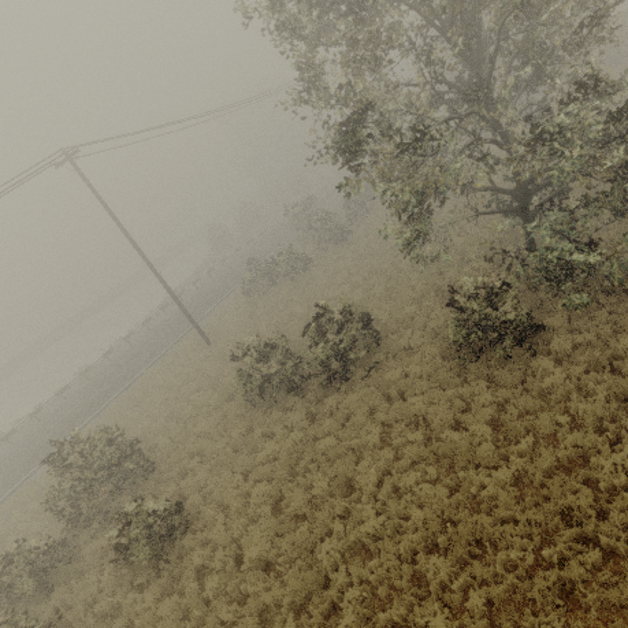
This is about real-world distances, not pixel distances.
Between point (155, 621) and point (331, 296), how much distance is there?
15.9 meters

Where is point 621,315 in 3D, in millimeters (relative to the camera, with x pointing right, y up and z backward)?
(8418, -31, -11077)

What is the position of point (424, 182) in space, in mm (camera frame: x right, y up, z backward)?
(2694, 3144, -10339)

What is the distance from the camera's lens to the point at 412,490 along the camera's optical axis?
1075 centimetres

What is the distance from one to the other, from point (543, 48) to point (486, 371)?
10.4 meters

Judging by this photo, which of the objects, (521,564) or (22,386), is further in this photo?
(22,386)

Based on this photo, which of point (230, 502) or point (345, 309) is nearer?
point (230, 502)

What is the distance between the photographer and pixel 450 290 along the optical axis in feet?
41.5

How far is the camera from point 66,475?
15808 millimetres

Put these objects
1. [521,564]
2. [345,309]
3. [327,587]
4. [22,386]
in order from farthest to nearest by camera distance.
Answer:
[22,386] > [345,309] > [327,587] > [521,564]

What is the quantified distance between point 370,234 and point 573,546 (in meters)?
24.0

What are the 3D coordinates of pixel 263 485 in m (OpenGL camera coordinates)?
(-1.44, -5.08, -13.11)

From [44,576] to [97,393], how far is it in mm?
16390

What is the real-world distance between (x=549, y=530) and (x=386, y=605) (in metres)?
3.61

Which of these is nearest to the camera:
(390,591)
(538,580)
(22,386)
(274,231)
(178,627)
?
(538,580)

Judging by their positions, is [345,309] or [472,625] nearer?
[472,625]

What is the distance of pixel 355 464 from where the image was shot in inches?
497

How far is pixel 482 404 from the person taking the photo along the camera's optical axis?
11562 millimetres

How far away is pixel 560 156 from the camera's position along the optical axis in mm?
9983

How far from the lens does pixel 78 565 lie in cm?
1538

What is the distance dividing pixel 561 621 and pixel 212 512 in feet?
32.9
